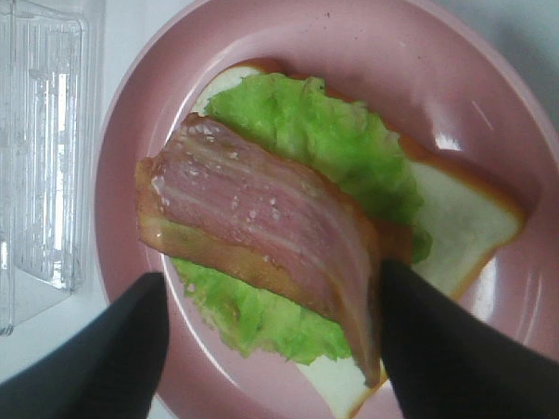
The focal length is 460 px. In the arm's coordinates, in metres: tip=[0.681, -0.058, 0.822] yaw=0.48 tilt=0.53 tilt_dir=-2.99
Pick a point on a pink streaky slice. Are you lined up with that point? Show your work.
Pink streaky slice: pixel (263, 220)
Spot straight below the gripper: (356, 219)
Gap right in the picture ≈ -0.027 m
Gap up in the picture ≈ 0.004 m
Picture right, in the arm's axes = (cos(yaw), sin(yaw)) = (cos(0.48), sin(0.48)) = (0.887, 0.462)
Picture up, in the arm's axes = (-sin(yaw), cos(yaw)) = (-0.462, 0.887)
Move = gap right * picture right + gap up * picture up = -0.027 * (0.887, 0.462) + 0.004 * (-0.462, 0.887) = (-0.026, -0.009) m
Goal = tip + move = (0.681, -0.058) + (-0.026, -0.009) = (0.655, -0.067) m
Length of the move = sqrt((-0.026)^2 + (-0.009)^2) = 0.028 m
Lined up (within 0.02 m)? 0.028 >= 0.02, so no
